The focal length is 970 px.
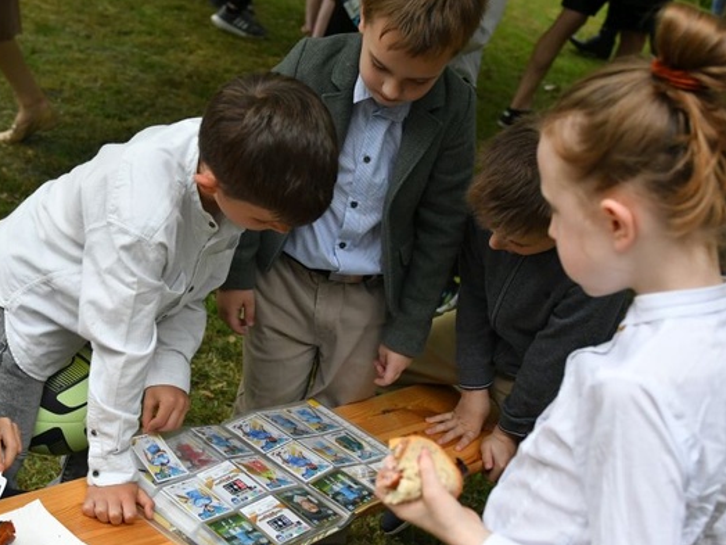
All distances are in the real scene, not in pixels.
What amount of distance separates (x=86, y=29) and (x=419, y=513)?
575cm

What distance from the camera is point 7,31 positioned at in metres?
4.35

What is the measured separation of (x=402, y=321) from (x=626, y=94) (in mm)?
1354

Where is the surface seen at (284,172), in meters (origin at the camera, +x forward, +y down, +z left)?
(1.91, -0.20, 0.16)

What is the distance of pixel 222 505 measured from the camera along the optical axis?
2.08 m

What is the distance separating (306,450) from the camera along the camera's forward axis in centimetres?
237

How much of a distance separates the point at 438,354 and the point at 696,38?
1.60 metres

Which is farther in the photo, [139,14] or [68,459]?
[139,14]

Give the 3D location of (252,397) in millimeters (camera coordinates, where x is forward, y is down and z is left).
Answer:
(2800, 361, 319)

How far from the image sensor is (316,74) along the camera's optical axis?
2.41 meters

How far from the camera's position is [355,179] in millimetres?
2469

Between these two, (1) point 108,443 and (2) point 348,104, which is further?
(2) point 348,104

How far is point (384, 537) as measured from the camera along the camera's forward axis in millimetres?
3116

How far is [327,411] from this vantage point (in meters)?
2.58

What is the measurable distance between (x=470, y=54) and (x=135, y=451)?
2.65 metres

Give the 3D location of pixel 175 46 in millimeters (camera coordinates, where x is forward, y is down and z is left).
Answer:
(6672, -1570, 1306)

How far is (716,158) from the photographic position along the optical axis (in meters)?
1.33

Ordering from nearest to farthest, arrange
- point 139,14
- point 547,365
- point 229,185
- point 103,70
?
point 229,185, point 547,365, point 103,70, point 139,14

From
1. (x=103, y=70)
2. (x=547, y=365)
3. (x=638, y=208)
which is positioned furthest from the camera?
(x=103, y=70)

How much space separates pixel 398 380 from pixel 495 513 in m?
1.32

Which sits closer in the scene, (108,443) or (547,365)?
(108,443)

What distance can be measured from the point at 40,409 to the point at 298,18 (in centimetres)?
622

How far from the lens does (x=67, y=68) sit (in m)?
5.89
